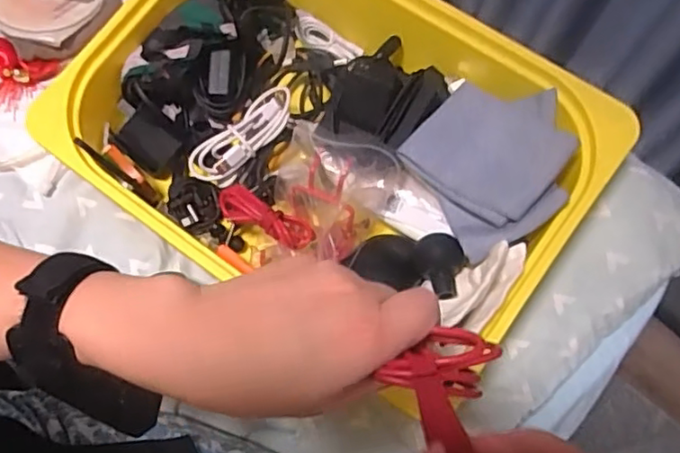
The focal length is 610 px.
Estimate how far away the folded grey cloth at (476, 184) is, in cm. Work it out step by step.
Opposite edges: (422, 181), (555, 93)
True span ≈ 12.6 cm
Apparent span = √((555 - 422)² + (181 - 93)²) = 159 px
Distance = focal length × true span / apparent span = 610 × 12.6 / 159 = 48.3 cm
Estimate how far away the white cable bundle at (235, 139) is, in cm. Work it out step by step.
Opposite edges: (197, 179), (288, 88)
True span ≈ 11.6 cm
Apparent span = √((288 - 197)² + (179 - 88)²) = 129 px
Distance = focal length × true span / apparent span = 610 × 11.6 / 129 = 54.9 cm
